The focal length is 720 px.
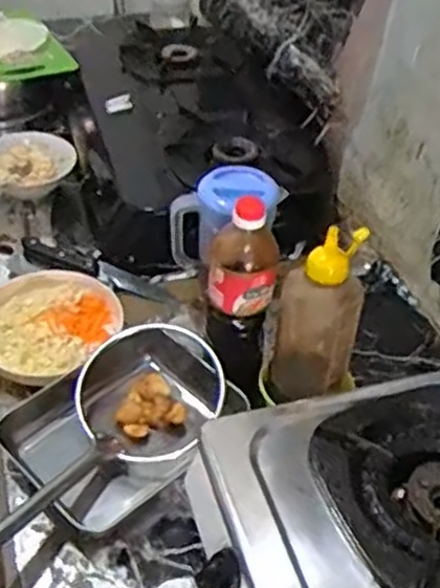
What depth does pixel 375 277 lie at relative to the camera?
3.484 ft

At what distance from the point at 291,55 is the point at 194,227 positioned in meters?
0.406

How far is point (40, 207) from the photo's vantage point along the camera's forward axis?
3.687ft

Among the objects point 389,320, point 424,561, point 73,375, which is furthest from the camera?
point 389,320

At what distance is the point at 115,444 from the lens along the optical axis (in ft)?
2.595

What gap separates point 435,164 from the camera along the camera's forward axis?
37.11 inches

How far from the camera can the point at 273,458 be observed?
68.4 centimetres

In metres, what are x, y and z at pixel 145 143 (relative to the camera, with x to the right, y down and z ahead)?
(-0.128, -0.256, 1.231)

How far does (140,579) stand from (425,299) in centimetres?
54.7

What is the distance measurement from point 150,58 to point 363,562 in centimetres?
94.2

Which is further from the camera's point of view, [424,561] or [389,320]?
[389,320]

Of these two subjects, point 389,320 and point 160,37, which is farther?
point 160,37

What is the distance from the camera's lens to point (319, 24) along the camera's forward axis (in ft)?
3.587

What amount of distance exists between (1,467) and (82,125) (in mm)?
641

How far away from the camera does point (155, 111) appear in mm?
1218

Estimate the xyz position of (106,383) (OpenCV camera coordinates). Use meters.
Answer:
(-0.139, 0.109, 0.874)

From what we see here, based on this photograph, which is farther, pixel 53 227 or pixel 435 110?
pixel 53 227

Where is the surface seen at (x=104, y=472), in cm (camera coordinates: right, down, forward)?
(-12.6, 19.4, 78.0)

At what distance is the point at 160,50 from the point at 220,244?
0.616 meters

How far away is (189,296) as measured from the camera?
3.304 ft

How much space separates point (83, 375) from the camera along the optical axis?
2.779 feet

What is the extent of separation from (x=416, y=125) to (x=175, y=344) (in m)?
0.424

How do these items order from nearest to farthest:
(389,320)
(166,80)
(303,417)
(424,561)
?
(424,561) < (303,417) < (389,320) < (166,80)
